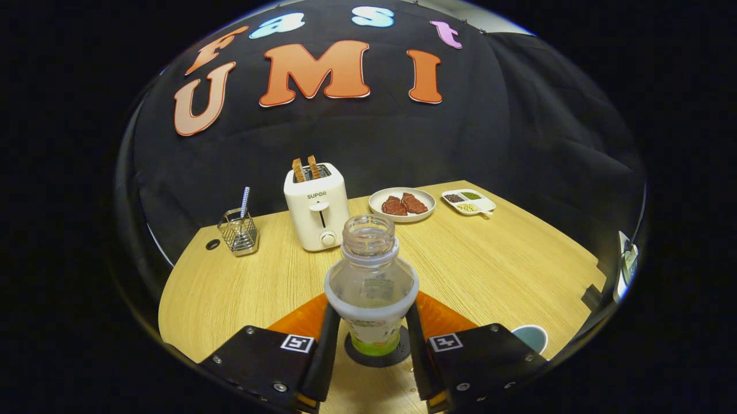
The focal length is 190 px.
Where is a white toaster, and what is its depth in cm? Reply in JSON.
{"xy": [315, 196], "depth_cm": 33.0}
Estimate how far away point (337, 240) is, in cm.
39.5
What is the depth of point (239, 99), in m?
0.36
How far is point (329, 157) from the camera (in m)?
0.58
